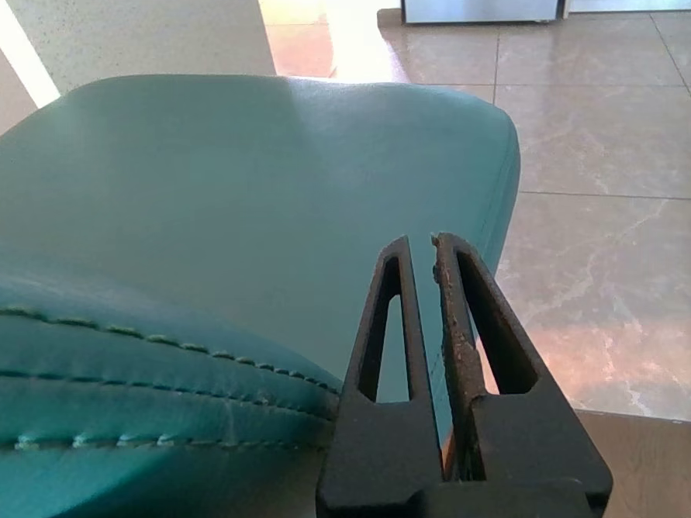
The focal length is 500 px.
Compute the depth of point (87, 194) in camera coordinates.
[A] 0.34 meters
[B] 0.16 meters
[A] 0.34 meters

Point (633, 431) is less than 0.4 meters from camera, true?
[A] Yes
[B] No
[B] No

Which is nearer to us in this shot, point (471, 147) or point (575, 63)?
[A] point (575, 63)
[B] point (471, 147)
[B] point (471, 147)

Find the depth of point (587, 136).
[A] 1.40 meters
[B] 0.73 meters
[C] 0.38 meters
[A] 1.40 meters

